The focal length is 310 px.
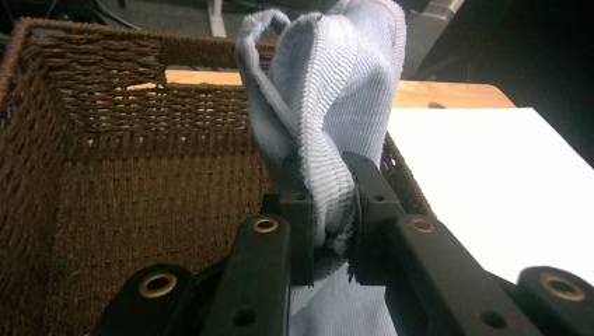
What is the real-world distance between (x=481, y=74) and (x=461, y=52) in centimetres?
16.1

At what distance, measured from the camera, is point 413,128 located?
48.0 cm

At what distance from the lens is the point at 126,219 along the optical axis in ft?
0.87

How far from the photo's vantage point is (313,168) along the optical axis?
0.09m

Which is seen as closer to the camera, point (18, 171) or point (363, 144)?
point (363, 144)

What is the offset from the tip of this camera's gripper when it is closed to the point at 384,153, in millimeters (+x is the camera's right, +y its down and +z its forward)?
(64, -21, 142)

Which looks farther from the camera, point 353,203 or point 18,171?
point 18,171

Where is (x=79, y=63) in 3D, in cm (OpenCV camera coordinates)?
(-17.7, -8.6, 24.5)

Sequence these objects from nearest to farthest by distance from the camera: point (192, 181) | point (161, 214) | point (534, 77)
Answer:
point (161, 214)
point (192, 181)
point (534, 77)

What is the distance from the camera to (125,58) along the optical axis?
0.826 feet

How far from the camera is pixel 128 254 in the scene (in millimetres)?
250

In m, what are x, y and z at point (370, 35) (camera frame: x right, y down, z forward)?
(0.027, -0.050, 0.113)

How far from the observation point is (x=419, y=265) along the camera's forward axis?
6.0 cm

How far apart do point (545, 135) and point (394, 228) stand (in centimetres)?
70.7

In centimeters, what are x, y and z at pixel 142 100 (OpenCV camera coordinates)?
(-14.8, -6.6, 29.0)

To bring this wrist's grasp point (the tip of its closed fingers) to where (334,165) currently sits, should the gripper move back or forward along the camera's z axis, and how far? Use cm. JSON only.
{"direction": "back", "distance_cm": 2.3}

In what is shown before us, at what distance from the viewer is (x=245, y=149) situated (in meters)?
0.35

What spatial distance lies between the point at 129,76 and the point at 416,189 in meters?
0.26

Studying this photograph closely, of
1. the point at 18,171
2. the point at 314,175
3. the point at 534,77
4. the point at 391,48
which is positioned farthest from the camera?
the point at 534,77

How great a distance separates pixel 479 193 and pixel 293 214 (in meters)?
0.44

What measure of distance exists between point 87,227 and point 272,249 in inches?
10.06

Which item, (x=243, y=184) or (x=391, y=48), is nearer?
(x=391, y=48)

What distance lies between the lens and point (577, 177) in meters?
0.54

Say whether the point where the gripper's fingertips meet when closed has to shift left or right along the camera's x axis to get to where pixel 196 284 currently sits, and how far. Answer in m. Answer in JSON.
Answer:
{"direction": "left", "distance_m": 0.031}

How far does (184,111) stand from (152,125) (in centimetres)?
3.7

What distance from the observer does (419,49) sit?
6.951ft

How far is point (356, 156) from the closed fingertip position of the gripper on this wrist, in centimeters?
1.8
